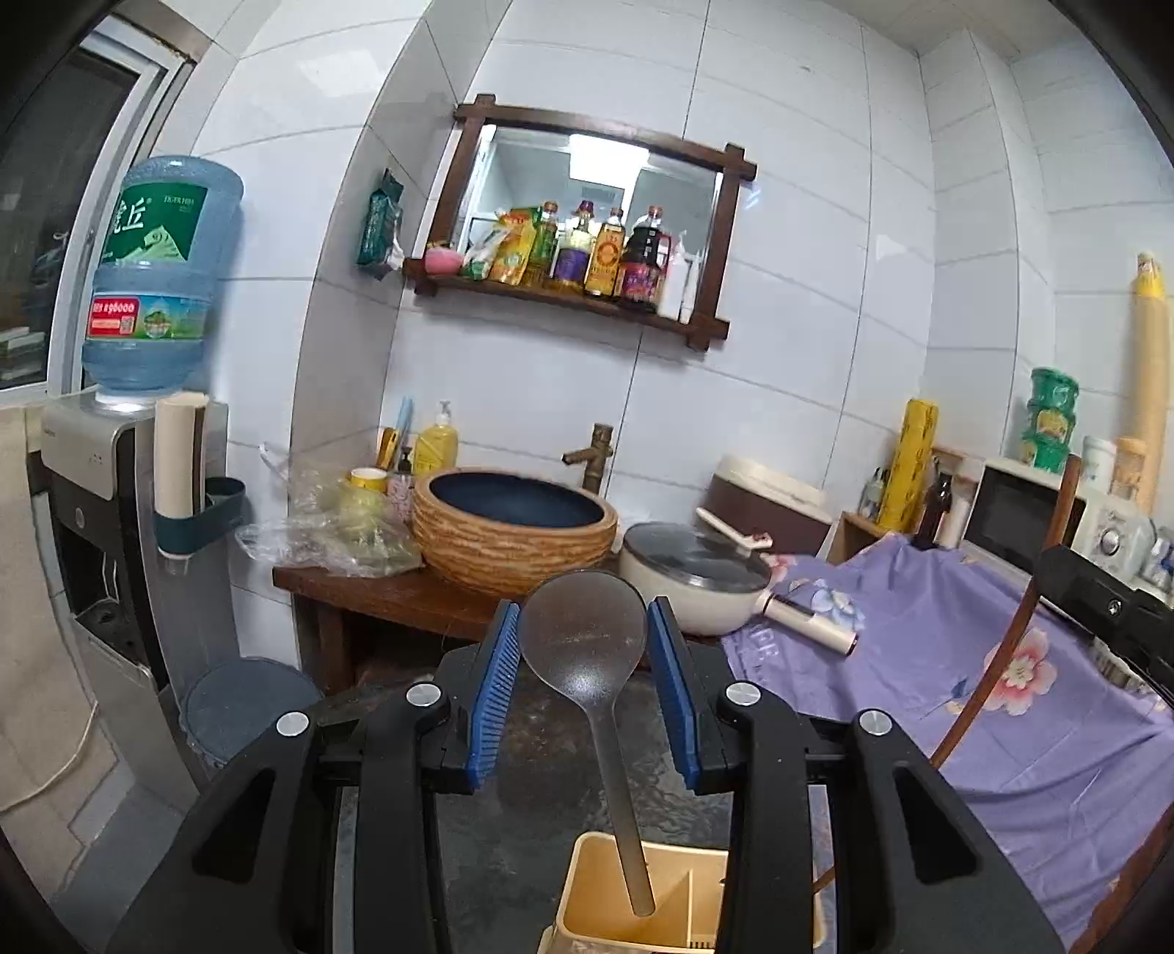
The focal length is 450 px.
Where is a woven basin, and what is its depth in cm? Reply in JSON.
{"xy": [495, 531], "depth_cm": 66.6}
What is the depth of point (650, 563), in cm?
72.8
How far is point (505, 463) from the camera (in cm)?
108.3
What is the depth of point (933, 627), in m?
0.684
